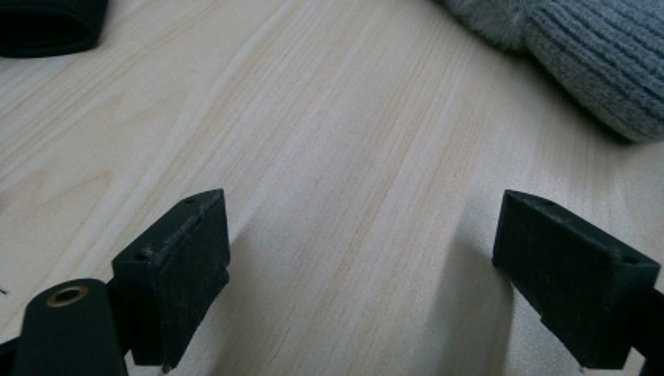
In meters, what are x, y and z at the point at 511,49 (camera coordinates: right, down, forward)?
(0.078, -0.060, 0.147)

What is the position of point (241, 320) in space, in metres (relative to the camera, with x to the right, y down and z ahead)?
(-0.026, 0.038, 0.096)

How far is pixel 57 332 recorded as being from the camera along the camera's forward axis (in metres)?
0.051

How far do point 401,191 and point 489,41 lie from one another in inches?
3.50

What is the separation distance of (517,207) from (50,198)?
0.142 meters

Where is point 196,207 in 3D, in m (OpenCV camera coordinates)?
(-0.031, 0.004, 0.078)

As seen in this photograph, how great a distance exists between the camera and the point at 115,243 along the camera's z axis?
0.107m

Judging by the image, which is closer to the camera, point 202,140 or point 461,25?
point 202,140

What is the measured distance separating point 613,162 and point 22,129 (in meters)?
0.218

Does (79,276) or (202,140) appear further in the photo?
(202,140)

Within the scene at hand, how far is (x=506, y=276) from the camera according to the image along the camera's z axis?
0.103 m

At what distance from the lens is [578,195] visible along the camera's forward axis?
0.116m

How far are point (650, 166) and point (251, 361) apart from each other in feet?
0.491

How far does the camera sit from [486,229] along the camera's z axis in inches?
4.33

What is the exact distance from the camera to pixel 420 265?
0.104 meters

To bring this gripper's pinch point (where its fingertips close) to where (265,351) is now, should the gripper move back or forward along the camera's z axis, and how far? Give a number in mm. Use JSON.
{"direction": "back", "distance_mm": 21}

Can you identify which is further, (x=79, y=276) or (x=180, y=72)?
(x=180, y=72)

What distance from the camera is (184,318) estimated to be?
6.9 cm

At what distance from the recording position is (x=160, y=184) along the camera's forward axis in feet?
0.382

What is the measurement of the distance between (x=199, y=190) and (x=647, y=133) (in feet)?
0.512

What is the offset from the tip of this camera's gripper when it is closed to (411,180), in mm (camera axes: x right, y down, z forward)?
(18, -10, 4)

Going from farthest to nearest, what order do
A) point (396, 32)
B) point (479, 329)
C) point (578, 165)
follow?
point (396, 32)
point (578, 165)
point (479, 329)

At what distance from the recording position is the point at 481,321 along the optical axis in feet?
0.318

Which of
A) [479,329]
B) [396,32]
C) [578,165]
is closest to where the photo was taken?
[479,329]

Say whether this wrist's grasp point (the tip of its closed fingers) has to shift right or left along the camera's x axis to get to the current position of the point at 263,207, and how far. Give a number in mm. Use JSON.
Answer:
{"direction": "left", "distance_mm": 32}

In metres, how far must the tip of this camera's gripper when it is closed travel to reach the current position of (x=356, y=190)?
0.007
